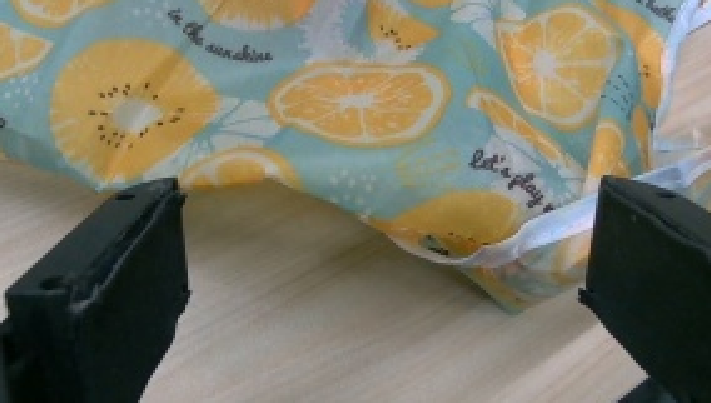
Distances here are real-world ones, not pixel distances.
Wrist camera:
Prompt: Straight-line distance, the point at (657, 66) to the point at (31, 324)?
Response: That's roughly 210 millimeters.

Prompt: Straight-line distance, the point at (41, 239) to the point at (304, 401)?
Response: That's roughly 92 millimeters.

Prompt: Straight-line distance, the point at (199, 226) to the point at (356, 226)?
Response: That's roughly 50 millimeters.

